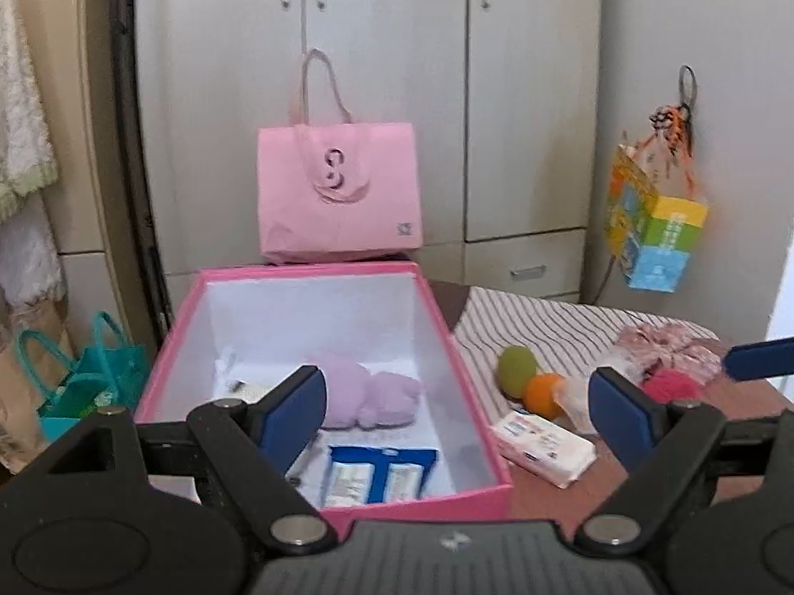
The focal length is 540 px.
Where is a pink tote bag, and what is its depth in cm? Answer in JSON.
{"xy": [339, 193], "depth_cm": 100.1}
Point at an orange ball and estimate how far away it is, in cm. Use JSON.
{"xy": [544, 393], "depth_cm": 43.5}
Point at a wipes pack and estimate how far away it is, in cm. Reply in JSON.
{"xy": [543, 448], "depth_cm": 38.6}
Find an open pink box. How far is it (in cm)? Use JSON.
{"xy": [479, 496], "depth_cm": 23.3}
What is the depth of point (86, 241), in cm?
106.3
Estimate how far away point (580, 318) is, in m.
0.640
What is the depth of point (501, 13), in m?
1.097
